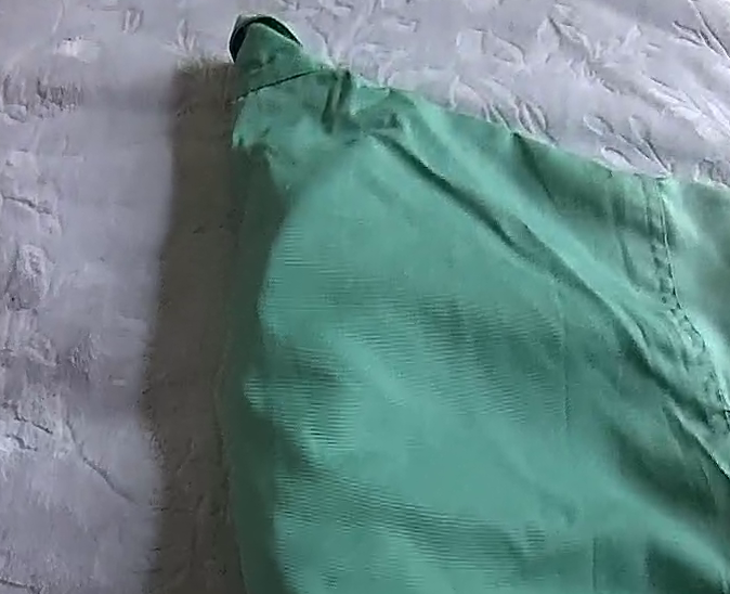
**Checking: how far is the surface at column 0, row 424 from my camera right now?**
27 cm

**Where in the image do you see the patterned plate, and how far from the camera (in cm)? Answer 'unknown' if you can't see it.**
unknown

**Depth estimate for the surface at column 1, row 21, please.**
36 cm

**Give me the range from the camera to the green garment seen at column 513, row 451. Answer 'unknown' if you can't see it.**
23 cm

